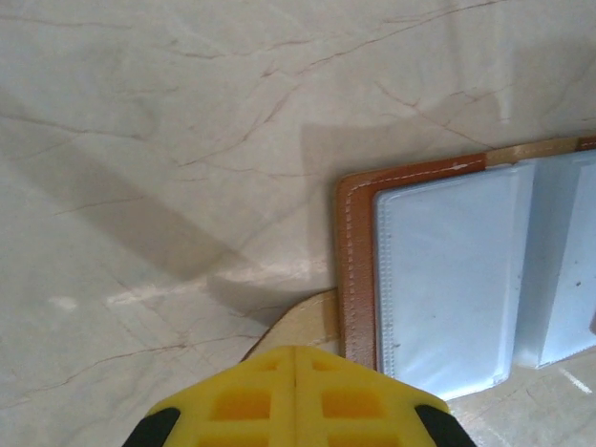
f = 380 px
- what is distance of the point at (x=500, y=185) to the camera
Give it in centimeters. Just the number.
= 13.1
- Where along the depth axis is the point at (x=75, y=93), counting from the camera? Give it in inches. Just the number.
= 3.6
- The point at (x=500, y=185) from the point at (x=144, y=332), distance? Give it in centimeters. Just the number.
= 12.9
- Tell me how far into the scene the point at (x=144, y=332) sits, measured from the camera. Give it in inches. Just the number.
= 4.6
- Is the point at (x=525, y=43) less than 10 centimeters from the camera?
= No
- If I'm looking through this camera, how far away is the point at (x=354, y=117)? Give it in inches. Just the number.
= 4.6
